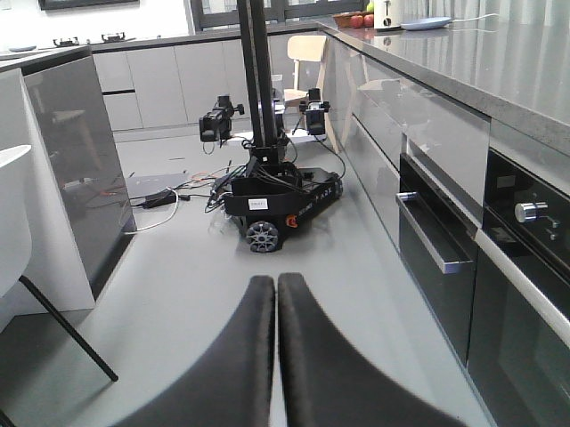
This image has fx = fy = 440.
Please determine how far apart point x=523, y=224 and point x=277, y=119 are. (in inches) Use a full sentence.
The real-world distance between point x=523, y=224 and point x=277, y=119 is approximately 65 in.
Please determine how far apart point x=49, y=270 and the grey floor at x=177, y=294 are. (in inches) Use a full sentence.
The real-world distance between point x=49, y=270 and the grey floor at x=177, y=294 is approximately 19 in.
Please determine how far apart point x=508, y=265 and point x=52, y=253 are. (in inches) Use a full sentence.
The real-world distance between point x=508, y=265 and point x=52, y=253 is approximately 59 in.
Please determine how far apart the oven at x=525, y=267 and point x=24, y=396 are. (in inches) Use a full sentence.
The real-world distance between the oven at x=525, y=267 and point x=24, y=396 is approximately 56 in.
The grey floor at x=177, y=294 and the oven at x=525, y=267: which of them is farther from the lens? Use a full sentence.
Of the grey floor at x=177, y=294 and the oven at x=525, y=267, the one sitting further away is the grey floor.
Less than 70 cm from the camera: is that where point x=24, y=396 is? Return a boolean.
False
